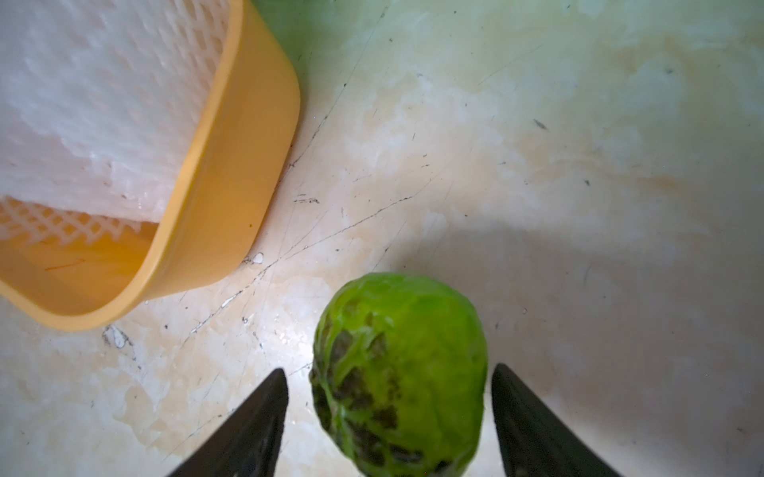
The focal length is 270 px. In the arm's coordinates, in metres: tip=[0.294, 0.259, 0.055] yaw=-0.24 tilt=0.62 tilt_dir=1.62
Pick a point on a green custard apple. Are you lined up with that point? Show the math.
Green custard apple: pixel (399, 370)
Where the gripper would land, going straight down: (386, 387)
Offset right in the picture ≈ 0.008 m
Offset up in the picture ≈ 0.012 m
Picture right, in the arm's axes = (cos(yaw), sin(yaw)) = (cos(-0.24), sin(-0.24)) = (0.971, -0.238)
Picture up, in the arm's axes = (-sin(yaw), cos(yaw)) = (0.238, 0.971)
Move = offset right × picture right + offset up × picture up = 0.008 × (0.971, -0.238) + 0.012 × (0.238, 0.971) = (0.011, 0.010) m
Goal = tip + move = (0.294, 0.259) + (0.011, 0.010) = (0.305, 0.269) m
Distance to move = √(0.011² + 0.010²) = 0.015 m
Lined up (within 0.02 m)? 0.015 < 0.02, so yes
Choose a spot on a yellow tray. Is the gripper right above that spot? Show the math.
Yellow tray: pixel (75, 285)
Where the gripper would land, going straight down: (386, 387)
Offset right in the picture ≈ -0.138 m
Offset up in the picture ≈ 0.030 m
Picture right, in the arm's axes = (cos(yaw), sin(yaw)) = (cos(-0.24), sin(-0.24)) = (0.971, -0.238)
Picture up, in the arm's axes = (-sin(yaw), cos(yaw)) = (0.238, 0.971)
Move = offset right × picture right + offset up × picture up = -0.138 × (0.971, -0.238) + 0.030 × (0.238, 0.971) = (-0.127, 0.062) m
Goal = tip + move = (0.294, 0.259) + (-0.127, 0.062) = (0.167, 0.321) m
Distance to move = √((-0.127)² + 0.062²) = 0.141 m
Lined up (within 0.02 m)? 0.141 ≥ 0.02, so no
